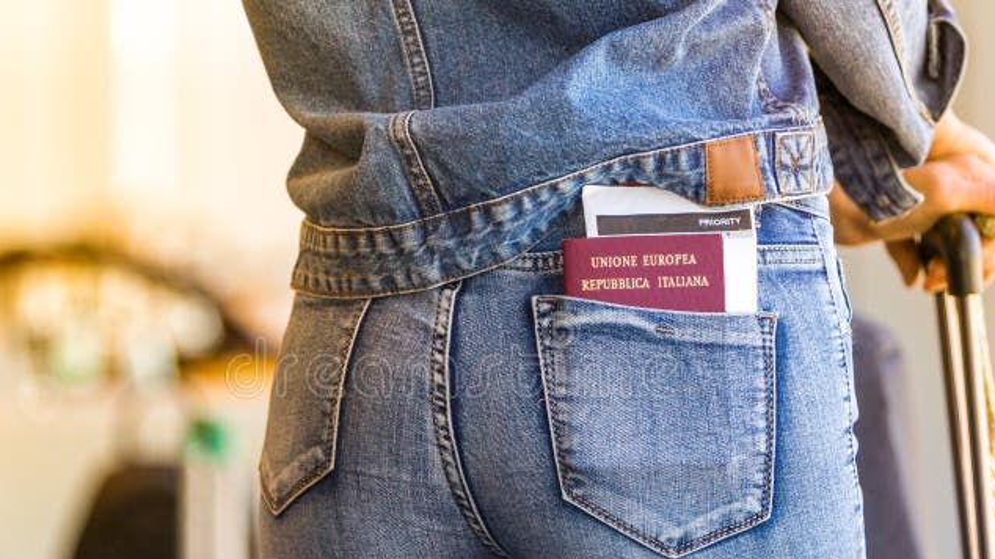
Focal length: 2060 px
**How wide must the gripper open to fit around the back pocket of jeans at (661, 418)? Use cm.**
Roughly 15 centimeters.

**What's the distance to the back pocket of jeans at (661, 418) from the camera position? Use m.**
Its depth is about 1.12 meters.

